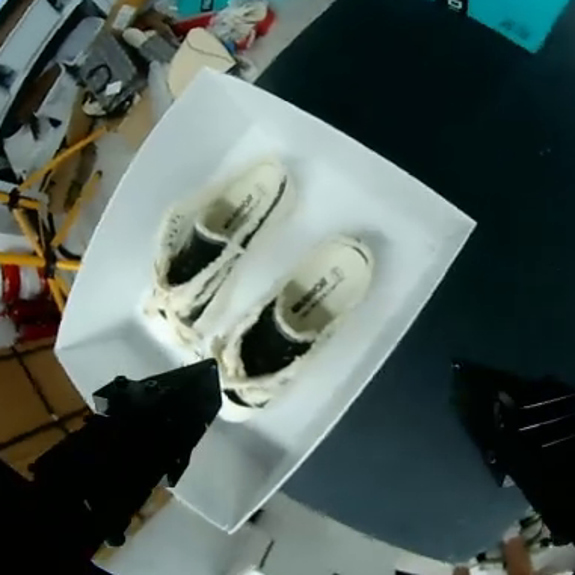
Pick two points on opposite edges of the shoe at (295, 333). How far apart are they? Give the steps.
True size ≈ 6.7 cm
Edges: (266, 300), (312, 352)
Size in pixels = sqrt((312 - 266)^2 + (352 - 300)^2) = 69 px
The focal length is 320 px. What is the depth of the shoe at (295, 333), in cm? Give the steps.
Depth = focal length * true size / size in pixels = 320 * 6.7 / 69 = 31.1 cm
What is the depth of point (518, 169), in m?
0.348
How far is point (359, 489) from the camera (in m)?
0.342
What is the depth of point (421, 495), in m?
0.330
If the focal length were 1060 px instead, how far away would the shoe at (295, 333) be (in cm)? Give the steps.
Depth = focal length * true size / size in pixels = 1060 * 6.7 / 69 = 102.9 cm
